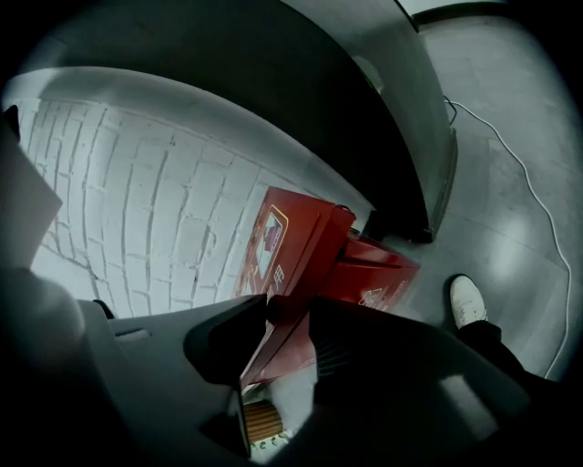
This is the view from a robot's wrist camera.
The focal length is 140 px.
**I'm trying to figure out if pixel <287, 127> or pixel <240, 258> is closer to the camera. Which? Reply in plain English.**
Between pixel <240, 258> and pixel <287, 127>, the nearer to the camera turns out to be pixel <287, 127>.

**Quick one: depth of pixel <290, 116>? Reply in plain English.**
The depth at pixel <290, 116> is 19.0 cm.

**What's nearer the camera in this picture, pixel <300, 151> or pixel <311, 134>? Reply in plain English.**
Of pixel <300, 151> and pixel <311, 134>, the lower depth value goes to pixel <311, 134>.

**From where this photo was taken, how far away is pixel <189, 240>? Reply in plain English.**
From where the picture was taken, pixel <189, 240> is about 26.8 cm away.

